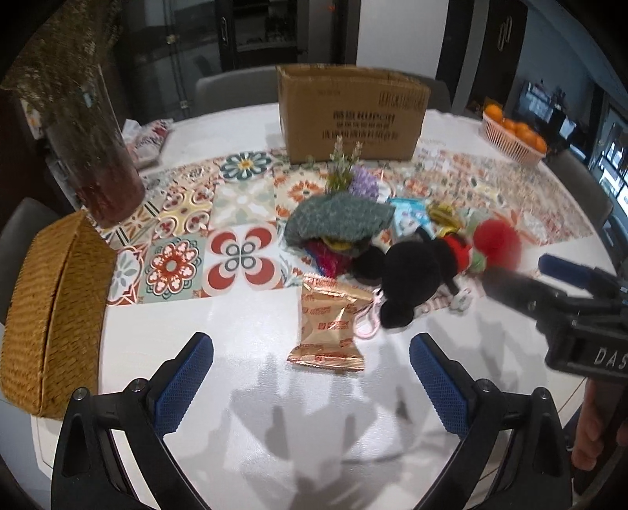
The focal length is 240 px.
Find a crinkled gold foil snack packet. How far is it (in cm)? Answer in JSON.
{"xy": [329, 324], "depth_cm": 19.6}
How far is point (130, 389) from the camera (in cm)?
6.1
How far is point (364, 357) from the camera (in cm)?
21.3
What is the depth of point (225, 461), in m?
0.153
